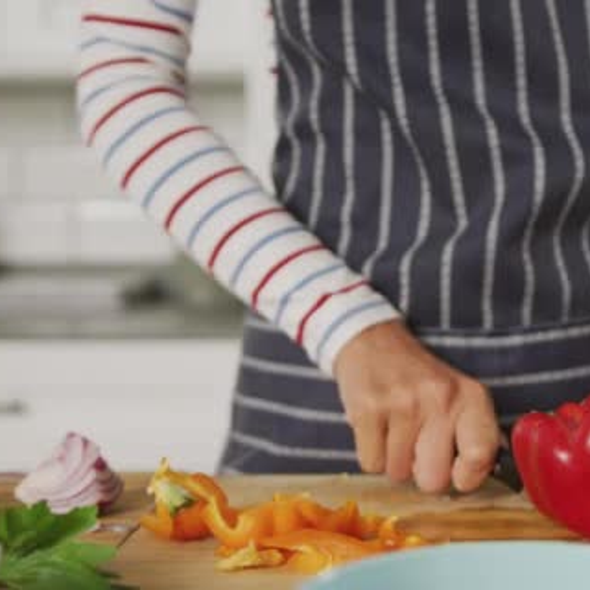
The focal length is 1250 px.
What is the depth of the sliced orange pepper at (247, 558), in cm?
65.6
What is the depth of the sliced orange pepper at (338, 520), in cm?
69.5
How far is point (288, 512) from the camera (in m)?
0.68
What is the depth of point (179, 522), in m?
0.70
